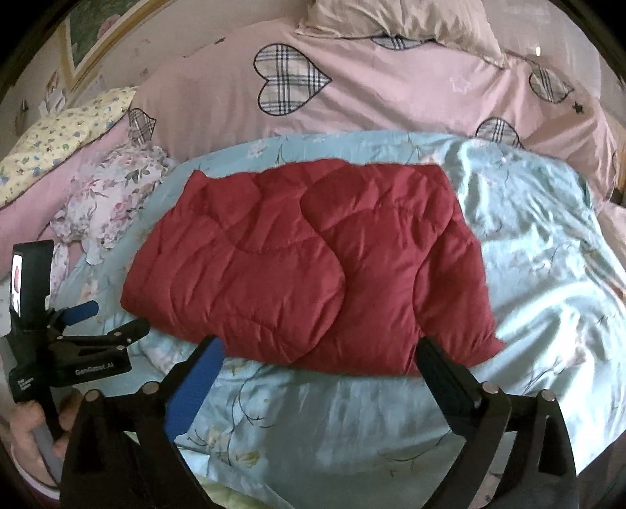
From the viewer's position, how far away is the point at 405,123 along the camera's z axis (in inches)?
19.84

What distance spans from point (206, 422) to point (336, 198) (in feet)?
1.040

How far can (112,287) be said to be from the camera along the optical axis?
392mm

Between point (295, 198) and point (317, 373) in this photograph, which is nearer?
point (317, 373)

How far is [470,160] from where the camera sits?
442 millimetres

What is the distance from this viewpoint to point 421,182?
0.290m

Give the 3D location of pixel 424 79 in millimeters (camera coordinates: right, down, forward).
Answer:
(264, -469, 416)

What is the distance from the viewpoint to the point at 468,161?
44.0 centimetres

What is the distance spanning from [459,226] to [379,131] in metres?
0.421

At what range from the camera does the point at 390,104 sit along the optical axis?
46.9 cm

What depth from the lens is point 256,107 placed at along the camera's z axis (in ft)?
1.695

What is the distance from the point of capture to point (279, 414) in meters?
0.231

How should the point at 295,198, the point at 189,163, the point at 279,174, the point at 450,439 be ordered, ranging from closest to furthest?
the point at 450,439 → the point at 295,198 → the point at 279,174 → the point at 189,163

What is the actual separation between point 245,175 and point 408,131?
0.427m

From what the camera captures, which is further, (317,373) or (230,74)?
(230,74)

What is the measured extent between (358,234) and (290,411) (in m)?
0.202

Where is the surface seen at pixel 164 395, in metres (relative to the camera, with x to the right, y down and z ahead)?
(-0.052, 0.043, 0.061)
